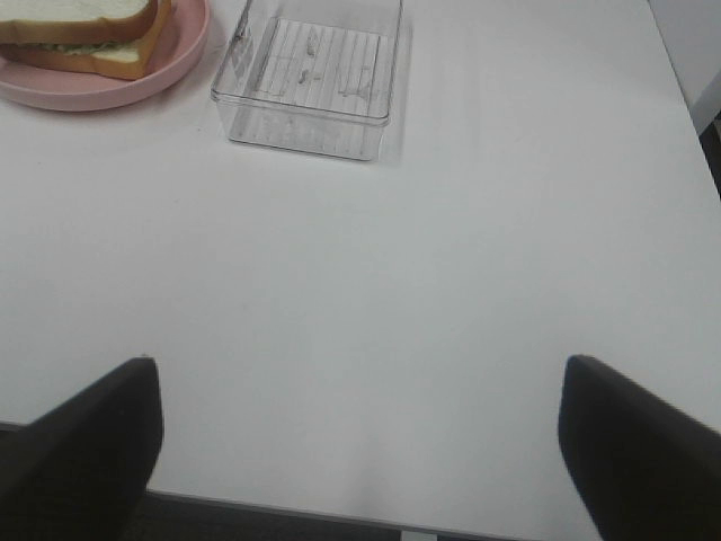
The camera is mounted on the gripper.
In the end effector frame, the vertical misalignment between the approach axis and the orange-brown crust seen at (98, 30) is 7 cm up.
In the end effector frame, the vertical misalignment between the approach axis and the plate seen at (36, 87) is 3 cm up.
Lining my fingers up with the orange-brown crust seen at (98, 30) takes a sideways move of 20 cm left.
